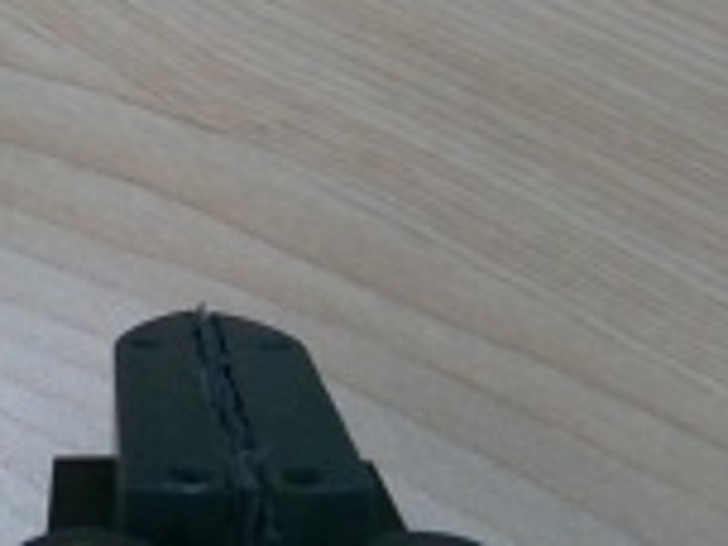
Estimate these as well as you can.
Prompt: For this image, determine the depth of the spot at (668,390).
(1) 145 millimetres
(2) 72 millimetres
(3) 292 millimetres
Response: 1

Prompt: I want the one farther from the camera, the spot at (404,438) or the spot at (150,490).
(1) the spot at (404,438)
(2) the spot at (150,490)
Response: 1

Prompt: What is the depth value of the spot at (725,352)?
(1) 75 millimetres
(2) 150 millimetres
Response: 2

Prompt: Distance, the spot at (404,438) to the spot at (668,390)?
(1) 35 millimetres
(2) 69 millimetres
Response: 1

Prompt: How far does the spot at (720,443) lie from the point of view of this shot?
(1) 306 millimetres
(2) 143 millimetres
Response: 2

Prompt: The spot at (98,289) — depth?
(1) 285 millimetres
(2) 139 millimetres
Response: 2

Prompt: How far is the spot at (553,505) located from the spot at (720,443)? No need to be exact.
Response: 23 millimetres

